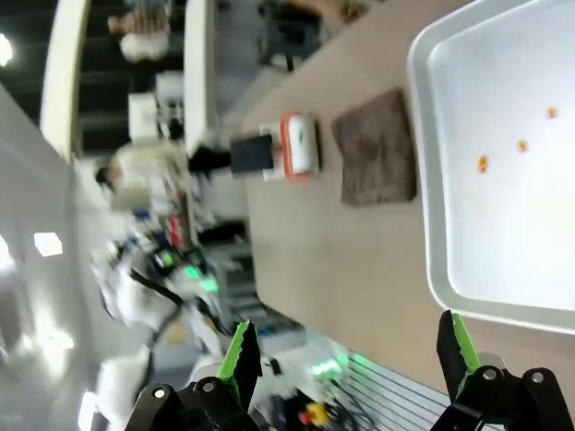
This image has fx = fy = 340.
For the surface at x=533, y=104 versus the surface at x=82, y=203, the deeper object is the surface at x=82, y=203.
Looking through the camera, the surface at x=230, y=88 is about 348.8 cm away.
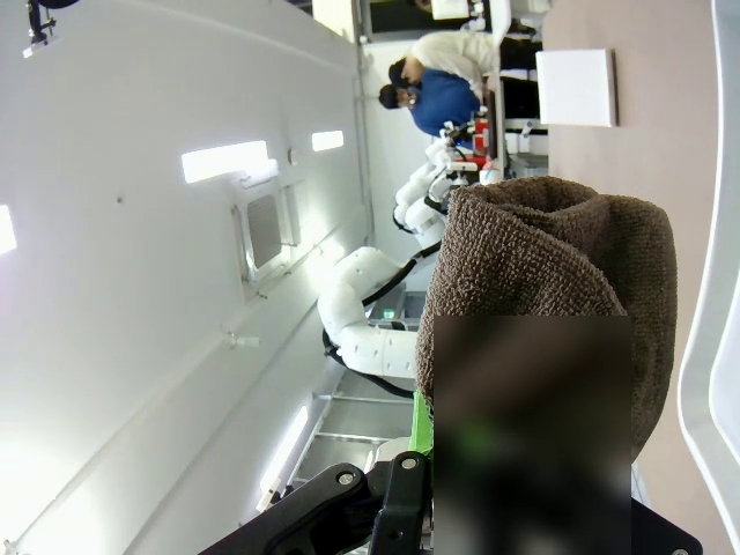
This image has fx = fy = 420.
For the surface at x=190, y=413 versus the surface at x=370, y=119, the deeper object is the surface at x=370, y=119.
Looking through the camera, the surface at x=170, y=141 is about 207.2 cm away.
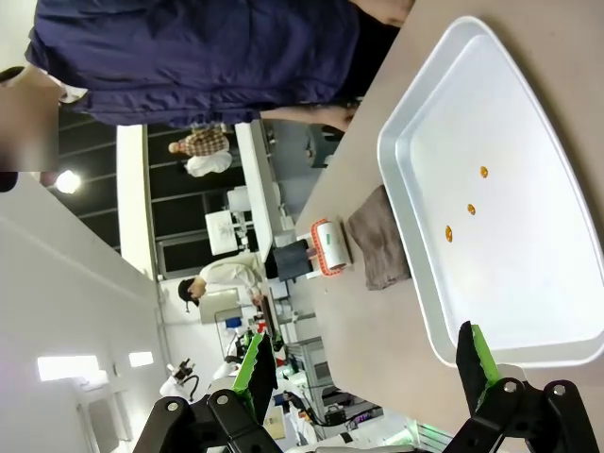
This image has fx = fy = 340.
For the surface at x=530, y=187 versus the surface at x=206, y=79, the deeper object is the surface at x=206, y=79.
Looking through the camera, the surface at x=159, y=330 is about 531.7 cm away.
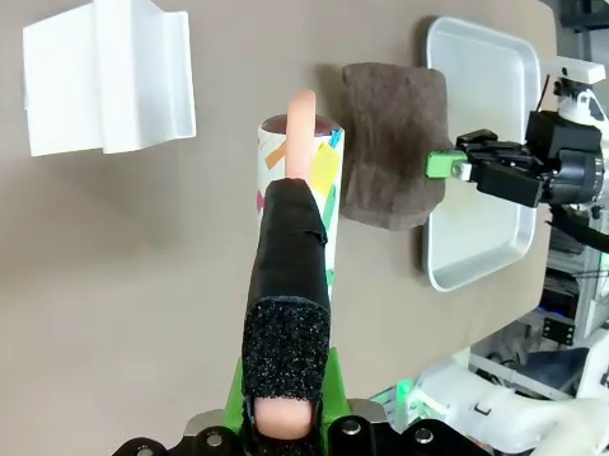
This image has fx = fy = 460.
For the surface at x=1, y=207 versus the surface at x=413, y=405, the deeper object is the surface at x=413, y=405.
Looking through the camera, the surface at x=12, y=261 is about 31.0 cm away.
